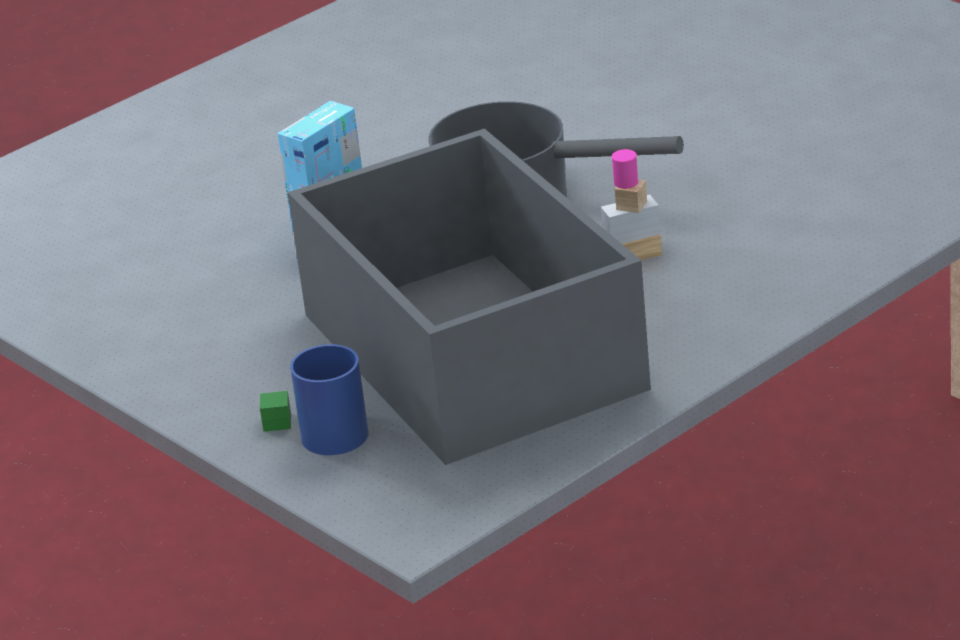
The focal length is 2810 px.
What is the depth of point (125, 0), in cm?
642.4
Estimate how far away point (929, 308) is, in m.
4.994
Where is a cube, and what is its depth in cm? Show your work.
Position in the image: (275, 411)
Edge pixels: (273, 392), (277, 429)
Size in pixels = sqrt((277 - 273)^2 + (429 - 392)^2) = 37 px
Physical size ≈ 4.3 cm
Distance from the camera = focal length * physical size / size in pixels = 2810 * 4.3 / 37 = 326.6 cm
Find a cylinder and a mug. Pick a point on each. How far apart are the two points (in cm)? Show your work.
Cylinder: at (625, 169), depth ≈ 335.8 cm
Mug: at (329, 399), depth ≈ 308.3 cm
Offset across the image ≈ 43.1 cm
Depth offset = 335.8 - 308.3 = 27.5 cm
Total distance = sqrt(offset across the image^2 + depth offset^2) = sqrt(43.1^2 + 27.5^2) = 51.1 cm
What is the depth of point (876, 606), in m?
4.291
